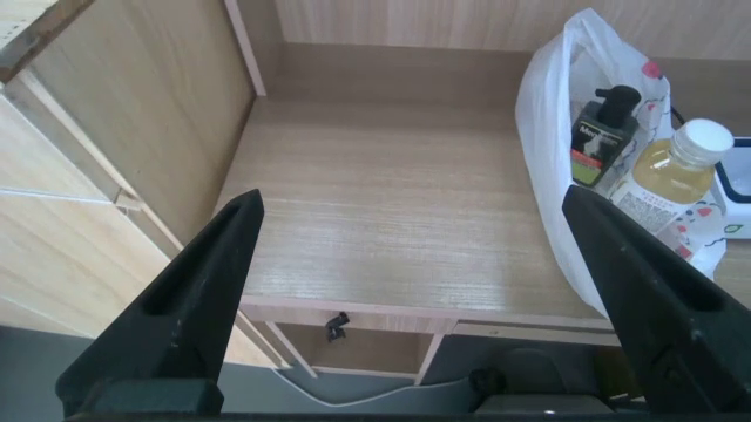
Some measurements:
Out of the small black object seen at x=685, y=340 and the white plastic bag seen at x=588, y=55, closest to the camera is the small black object.
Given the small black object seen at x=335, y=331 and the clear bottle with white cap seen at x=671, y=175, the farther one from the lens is the small black object.
